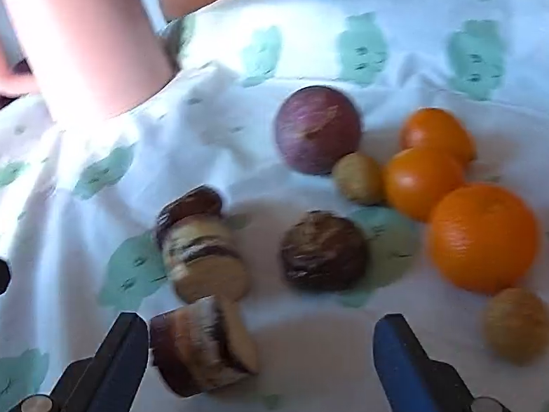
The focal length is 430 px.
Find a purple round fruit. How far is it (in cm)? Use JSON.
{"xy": [317, 123], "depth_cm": 21.1}
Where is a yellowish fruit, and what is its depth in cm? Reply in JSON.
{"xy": [516, 319], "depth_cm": 12.4}
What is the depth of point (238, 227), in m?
0.227
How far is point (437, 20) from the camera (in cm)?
27.6
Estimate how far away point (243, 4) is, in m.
0.388
